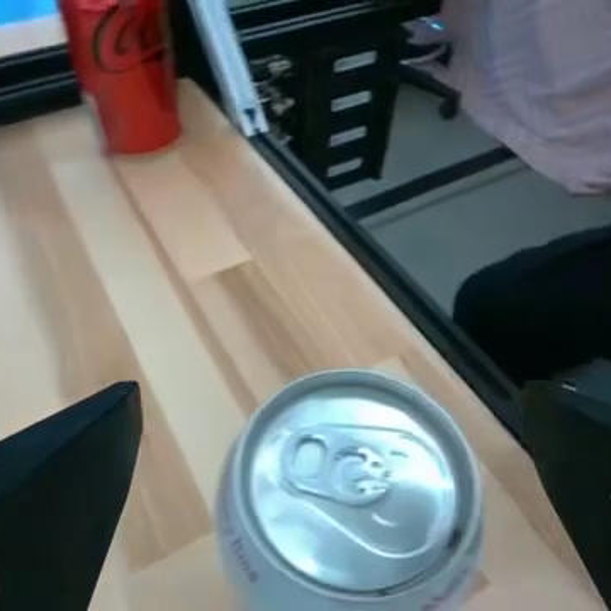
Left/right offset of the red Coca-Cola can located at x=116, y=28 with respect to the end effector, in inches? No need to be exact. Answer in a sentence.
To be in line with the red Coca-Cola can located at x=116, y=28, the fingertips should slide 4 inches to the left.
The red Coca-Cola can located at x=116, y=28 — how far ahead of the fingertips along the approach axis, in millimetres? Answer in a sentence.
Depth-wise, along the approach, the red Coca-Cola can located at x=116, y=28 lies in front of the fingers by 270 millimetres.
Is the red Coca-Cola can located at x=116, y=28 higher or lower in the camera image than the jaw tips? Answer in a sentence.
The red Coca-Cola can located at x=116, y=28 is higher in the camera image.
